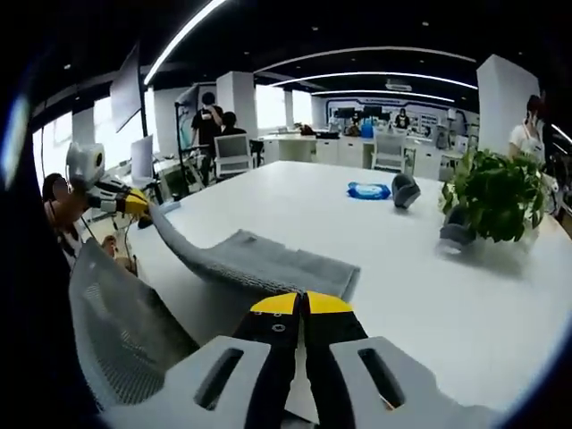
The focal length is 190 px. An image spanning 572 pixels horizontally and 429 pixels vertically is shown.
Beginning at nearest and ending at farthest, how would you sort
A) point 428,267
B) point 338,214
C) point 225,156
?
1. point 428,267
2. point 338,214
3. point 225,156

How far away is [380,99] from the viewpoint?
5.479 m

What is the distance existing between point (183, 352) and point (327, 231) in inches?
18.12

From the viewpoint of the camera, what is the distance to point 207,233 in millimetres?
541

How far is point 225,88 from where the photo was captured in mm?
3874

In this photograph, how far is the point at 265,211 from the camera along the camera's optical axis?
66.5 cm

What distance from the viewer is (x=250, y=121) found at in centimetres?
451.2

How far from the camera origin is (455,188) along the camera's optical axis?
0.451 m

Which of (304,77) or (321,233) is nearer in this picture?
(321,233)

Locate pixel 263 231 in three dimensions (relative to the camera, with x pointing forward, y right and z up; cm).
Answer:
(54.7, -9.7, -6.6)

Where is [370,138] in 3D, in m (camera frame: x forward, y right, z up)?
(3.328, 1.450, 1.376)

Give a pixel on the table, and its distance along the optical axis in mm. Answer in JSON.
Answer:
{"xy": [420, 285], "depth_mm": 310}

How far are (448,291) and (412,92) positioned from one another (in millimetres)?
7128

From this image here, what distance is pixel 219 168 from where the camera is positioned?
2274 mm

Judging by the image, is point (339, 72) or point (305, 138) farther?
point (339, 72)

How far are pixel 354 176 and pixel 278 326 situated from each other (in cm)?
100.6

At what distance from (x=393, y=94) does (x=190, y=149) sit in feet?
21.686

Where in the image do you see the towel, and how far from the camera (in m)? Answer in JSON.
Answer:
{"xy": [259, 262], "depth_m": 0.420}

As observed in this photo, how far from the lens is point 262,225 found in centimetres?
57.6
